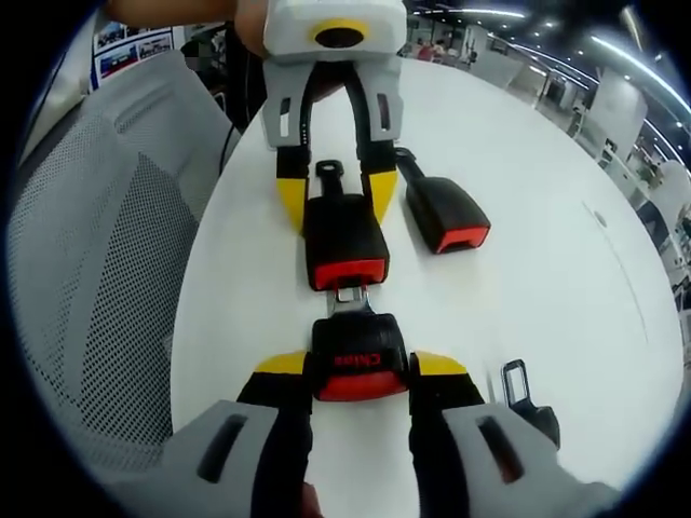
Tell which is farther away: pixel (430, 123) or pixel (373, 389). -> Between pixel (373, 389) and pixel (430, 123), the one that lies farther from the camera is pixel (430, 123).
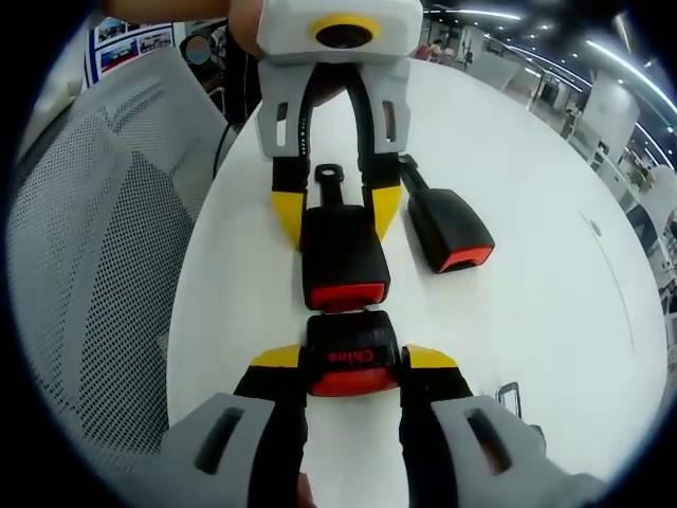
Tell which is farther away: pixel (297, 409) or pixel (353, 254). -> Between pixel (353, 254) and pixel (297, 409), the one that lies farther from the camera is pixel (353, 254).
